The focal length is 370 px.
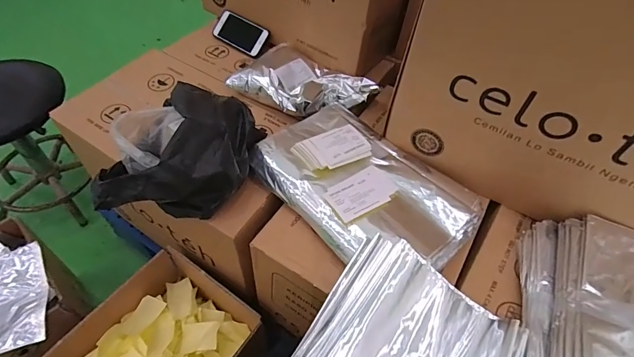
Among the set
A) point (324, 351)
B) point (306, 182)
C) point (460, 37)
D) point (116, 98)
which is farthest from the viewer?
point (116, 98)

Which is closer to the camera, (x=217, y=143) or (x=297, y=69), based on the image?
(x=217, y=143)

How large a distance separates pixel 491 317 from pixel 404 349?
114mm

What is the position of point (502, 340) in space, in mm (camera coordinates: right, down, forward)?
(211, 184, 433)

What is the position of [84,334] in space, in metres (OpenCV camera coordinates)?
(-0.407, 0.273, 0.630)

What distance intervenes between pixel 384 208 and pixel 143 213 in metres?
0.491

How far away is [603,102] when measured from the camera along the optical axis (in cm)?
41.9

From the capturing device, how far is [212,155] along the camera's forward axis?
1.593ft

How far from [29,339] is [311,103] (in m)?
0.602

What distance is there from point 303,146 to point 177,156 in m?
0.191

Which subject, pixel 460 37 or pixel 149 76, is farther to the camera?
pixel 149 76

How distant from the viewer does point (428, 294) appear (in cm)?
45.0

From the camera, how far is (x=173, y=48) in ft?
2.626

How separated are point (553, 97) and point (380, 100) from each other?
0.337 meters

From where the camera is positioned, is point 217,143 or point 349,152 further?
point 349,152

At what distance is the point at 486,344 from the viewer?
0.438m

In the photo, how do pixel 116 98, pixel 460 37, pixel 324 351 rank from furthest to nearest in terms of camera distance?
pixel 116 98 → pixel 460 37 → pixel 324 351

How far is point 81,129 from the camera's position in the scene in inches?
25.40

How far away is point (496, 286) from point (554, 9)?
343 mm

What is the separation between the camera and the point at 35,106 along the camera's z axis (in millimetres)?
915

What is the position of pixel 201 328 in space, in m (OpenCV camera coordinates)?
(-0.228, 0.292, 0.715)

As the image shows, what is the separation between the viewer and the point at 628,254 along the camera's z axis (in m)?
0.482

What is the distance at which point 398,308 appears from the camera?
0.438m
